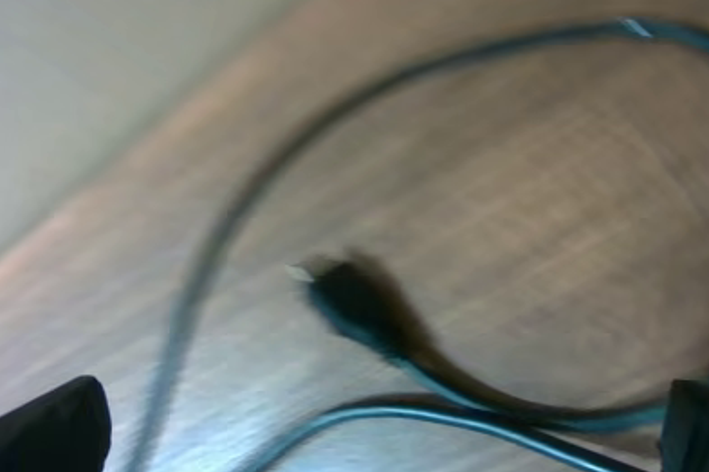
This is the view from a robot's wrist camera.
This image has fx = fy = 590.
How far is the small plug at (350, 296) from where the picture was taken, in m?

0.215

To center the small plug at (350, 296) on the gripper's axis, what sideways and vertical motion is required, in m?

left by 0.017, down by 0.052

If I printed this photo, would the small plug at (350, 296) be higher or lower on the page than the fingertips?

higher

